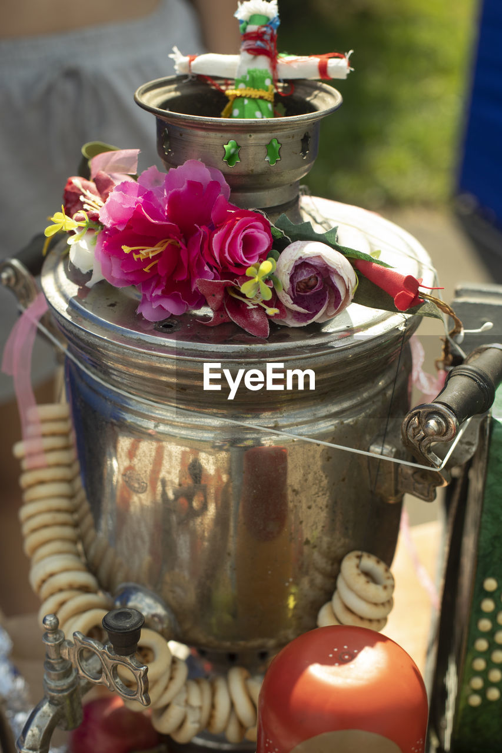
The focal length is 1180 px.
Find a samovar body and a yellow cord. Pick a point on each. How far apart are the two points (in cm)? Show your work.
Samovar body: at (245, 449), depth ≈ 74.2 cm
Yellow cord: at (246, 94), depth ≈ 77.2 cm
Difference in the image plane ≈ 23.0 cm
Depth difference = 77.2 − 74.2 = 3.0 cm
Distance = √(difference in the image plane² + depth difference²) = √(23.0² + 3.0²) = 23.2 cm
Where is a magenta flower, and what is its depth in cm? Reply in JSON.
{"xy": [162, 236], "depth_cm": 72.6}
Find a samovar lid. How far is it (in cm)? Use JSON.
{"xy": [228, 338], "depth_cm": 72.9}
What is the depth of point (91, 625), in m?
0.820
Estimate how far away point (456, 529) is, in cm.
89.3
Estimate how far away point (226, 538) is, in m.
0.765
